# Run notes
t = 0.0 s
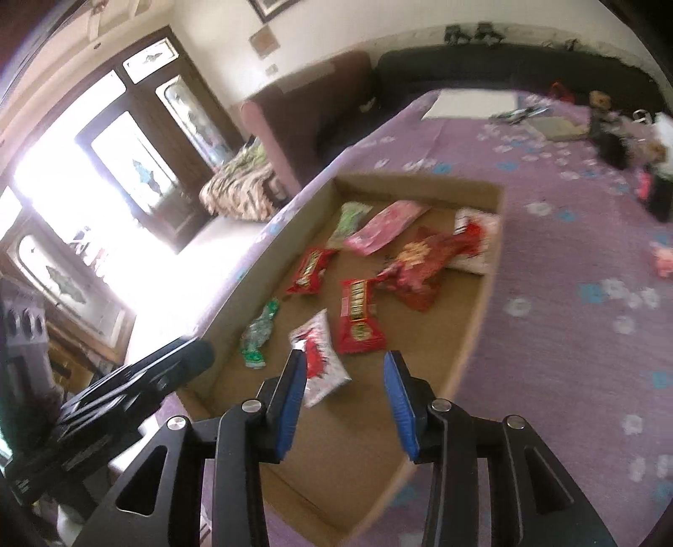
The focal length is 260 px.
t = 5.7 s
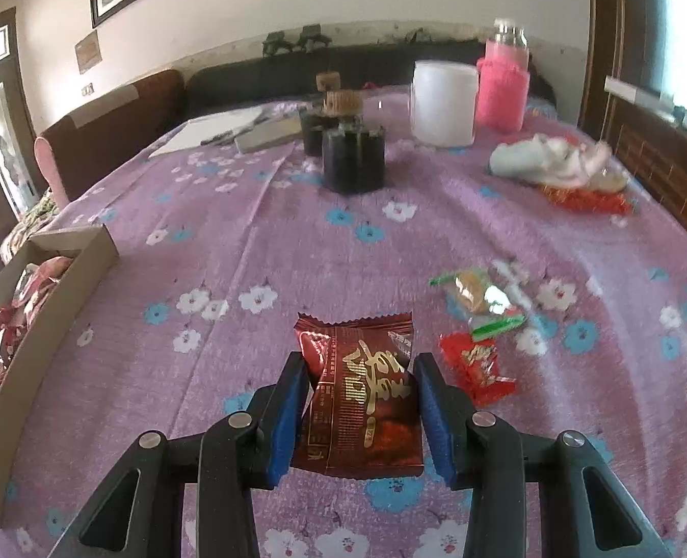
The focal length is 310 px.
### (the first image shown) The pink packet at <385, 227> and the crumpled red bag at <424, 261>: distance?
The distance from the pink packet at <385, 227> to the crumpled red bag at <424, 261> is 6.0 cm.

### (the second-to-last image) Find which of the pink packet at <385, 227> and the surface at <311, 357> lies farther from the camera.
Checking the pink packet at <385, 227> against the surface at <311, 357>, the farther from the camera turns out to be the pink packet at <385, 227>.

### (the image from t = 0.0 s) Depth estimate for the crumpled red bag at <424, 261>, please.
The crumpled red bag at <424, 261> has a depth from the camera of 19.4 cm.

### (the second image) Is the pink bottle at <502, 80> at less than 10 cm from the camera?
nope

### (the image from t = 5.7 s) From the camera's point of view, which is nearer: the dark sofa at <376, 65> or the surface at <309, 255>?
From the camera's viewpoint, the closer of the dark sofa at <376, 65> and the surface at <309, 255> is the surface at <309, 255>.

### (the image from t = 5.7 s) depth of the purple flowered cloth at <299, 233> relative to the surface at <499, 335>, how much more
The additional distance from the camera to the purple flowered cloth at <299, 233>, beyond the surface at <499, 335>, is 8.5 cm.

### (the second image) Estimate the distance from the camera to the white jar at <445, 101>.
Judging by eye, the white jar at <445, 101> is 31.9 cm from the camera.

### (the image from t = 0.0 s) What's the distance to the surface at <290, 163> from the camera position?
The distance between the camera and the surface at <290, 163> comes out to 123.8 cm.

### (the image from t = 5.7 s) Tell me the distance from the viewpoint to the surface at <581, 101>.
From the lens, the surface at <581, 101> is about 109.6 cm away.

